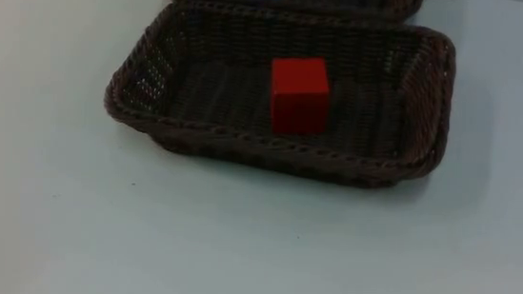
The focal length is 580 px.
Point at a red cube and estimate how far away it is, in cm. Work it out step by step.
Position in the image: (299, 80)
Endpoints: (300, 58), (300, 133)
Size in the image = 133 - 58 = 75 px
Actual size ≈ 6.9 cm
Depth = focal length × actual size / size in the image = 580 × 6.9 / 75 = 53.4 cm
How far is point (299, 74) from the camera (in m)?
0.52
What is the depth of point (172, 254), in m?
0.47
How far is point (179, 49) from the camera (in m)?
0.61
